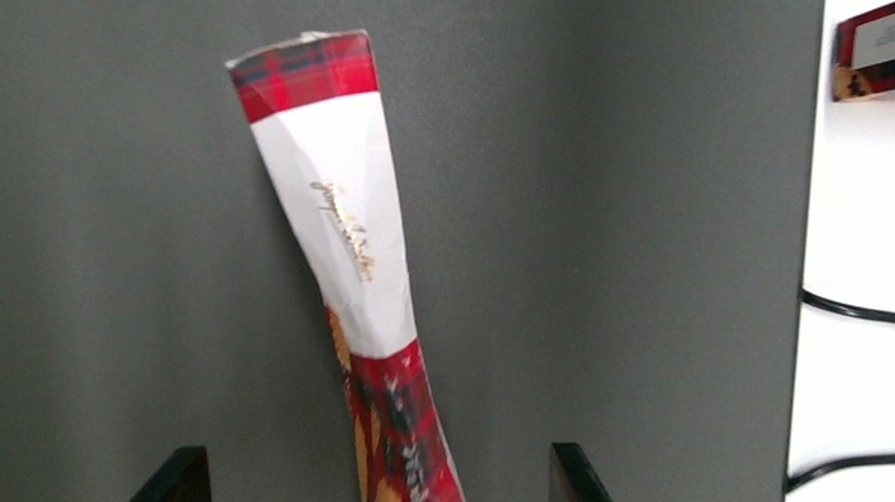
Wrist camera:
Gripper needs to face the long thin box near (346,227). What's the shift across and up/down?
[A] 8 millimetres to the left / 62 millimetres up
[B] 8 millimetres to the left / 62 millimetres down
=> [A]
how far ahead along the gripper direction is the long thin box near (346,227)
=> 7 millimetres
